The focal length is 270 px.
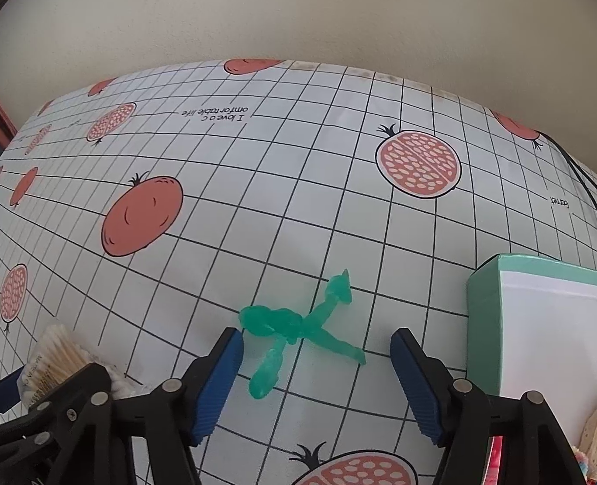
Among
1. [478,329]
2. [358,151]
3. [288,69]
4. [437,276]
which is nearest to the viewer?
[478,329]

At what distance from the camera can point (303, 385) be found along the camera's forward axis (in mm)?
111

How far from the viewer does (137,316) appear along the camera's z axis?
0.13 m

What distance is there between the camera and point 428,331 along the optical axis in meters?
0.12

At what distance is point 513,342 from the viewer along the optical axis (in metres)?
0.11

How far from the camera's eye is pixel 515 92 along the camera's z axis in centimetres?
21.0

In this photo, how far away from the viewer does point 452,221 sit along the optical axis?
0.15m

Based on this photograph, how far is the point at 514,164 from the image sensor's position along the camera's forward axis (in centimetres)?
16.8

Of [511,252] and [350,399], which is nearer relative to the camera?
[350,399]

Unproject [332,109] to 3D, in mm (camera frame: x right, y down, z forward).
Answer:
(26, -109, 199)

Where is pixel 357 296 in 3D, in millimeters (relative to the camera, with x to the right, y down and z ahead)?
(29, 27, 129)

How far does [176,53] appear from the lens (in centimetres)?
31.8

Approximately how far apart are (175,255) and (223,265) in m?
0.03

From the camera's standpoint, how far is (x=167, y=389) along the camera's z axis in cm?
6.9

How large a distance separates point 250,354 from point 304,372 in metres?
0.03

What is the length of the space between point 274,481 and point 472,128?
291 millimetres

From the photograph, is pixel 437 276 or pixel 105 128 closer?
pixel 437 276

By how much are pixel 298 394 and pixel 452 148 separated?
19.9cm

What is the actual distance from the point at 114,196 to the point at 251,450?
0.20 m

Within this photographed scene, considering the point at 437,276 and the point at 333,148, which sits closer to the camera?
the point at 437,276

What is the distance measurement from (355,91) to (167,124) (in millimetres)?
173

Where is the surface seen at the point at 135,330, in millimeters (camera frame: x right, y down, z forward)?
(-94, 48, 127)

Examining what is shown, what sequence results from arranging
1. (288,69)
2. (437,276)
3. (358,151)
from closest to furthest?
(437,276) < (358,151) < (288,69)
